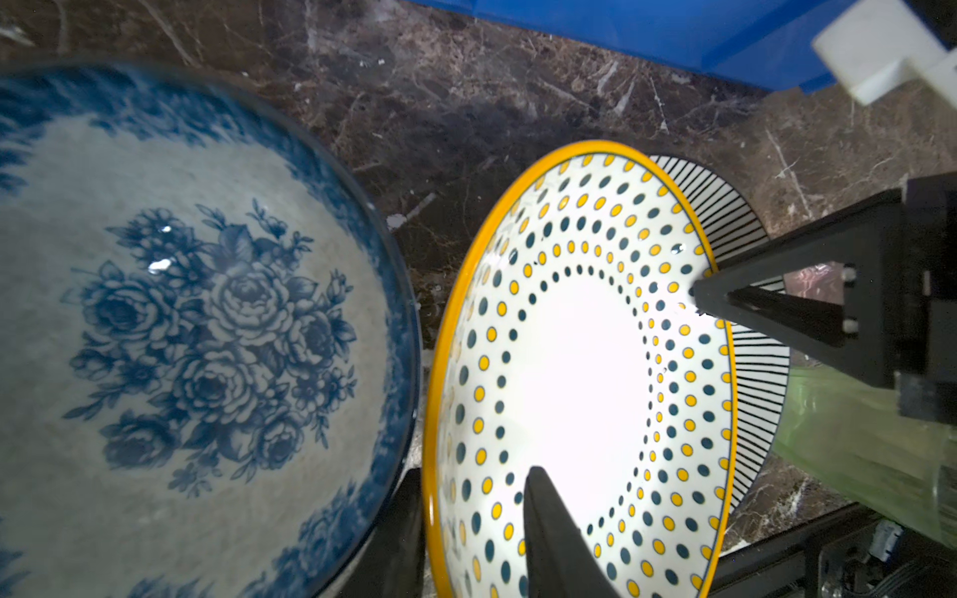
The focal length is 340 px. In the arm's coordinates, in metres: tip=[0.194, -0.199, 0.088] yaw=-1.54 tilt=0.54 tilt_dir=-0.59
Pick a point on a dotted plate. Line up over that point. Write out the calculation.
Dotted plate: pixel (586, 376)
Going straight down, the gripper lands at: (415, 400)
Gap right in the image ≈ 0.081 m
Gap up in the image ≈ 0.011 m
Image right, in the arm's axes = (cos(yaw), sin(yaw)) = (cos(-1.54), sin(-1.54)) = (0.031, -1.000)
Image up, in the arm's axes = (-sin(yaw), cos(yaw)) = (1.000, 0.031)
Move = gap right × image right + gap up × image up = 0.081 × (0.031, -1.000) + 0.011 × (1.000, 0.031) = (0.014, -0.081) m
New position = tip + move = (0.194, -0.199) + (0.014, -0.081) = (0.208, -0.280) m
Distance to move = √(0.014² + (-0.081)²) = 0.082 m
Lined up before moving (within 0.02 m)? 0.082 ≥ 0.02, so no
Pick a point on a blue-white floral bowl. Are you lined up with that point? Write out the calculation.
Blue-white floral bowl: pixel (211, 325)
Going straight down, the gripper lands at: (415, 400)
Gap right in the image ≈ -0.075 m
Gap up in the image ≈ 0.043 m
Image right, in the arm's axes = (cos(yaw), sin(yaw)) = (cos(-1.54), sin(-1.54)) = (0.031, -1.000)
Image up, in the arm's axes = (-sin(yaw), cos(yaw)) = (1.000, 0.031)
Move = gap right × image right + gap up × image up = -0.075 × (0.031, -1.000) + 0.043 × (1.000, 0.031) = (0.041, 0.076) m
New position = tip + move = (0.194, -0.199) + (0.041, 0.076) = (0.235, -0.123) m
Distance to move = √(0.041² + 0.076²) = 0.086 m
Lined up (within 0.02 m)? 0.086 ≥ 0.02, so no
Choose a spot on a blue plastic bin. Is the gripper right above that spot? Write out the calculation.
Blue plastic bin: pixel (739, 40)
Going straight down, the gripper lands at: (415, 400)
Gap right in the image ≈ 0.172 m
Gap up in the image ≈ 0.182 m
Image right, in the arm's axes = (cos(yaw), sin(yaw)) = (cos(-1.54), sin(-1.54)) = (0.031, -1.000)
Image up, in the arm's axes = (-sin(yaw), cos(yaw)) = (1.000, 0.031)
Move = gap right × image right + gap up × image up = 0.172 × (0.031, -1.000) + 0.182 × (1.000, 0.031) = (0.187, -0.166) m
New position = tip + move = (0.194, -0.199) + (0.187, -0.166) = (0.381, -0.365) m
Distance to move = √(0.187² + (-0.166)²) = 0.250 m
Lined up (within 0.02 m)? 0.250 ≥ 0.02, so no
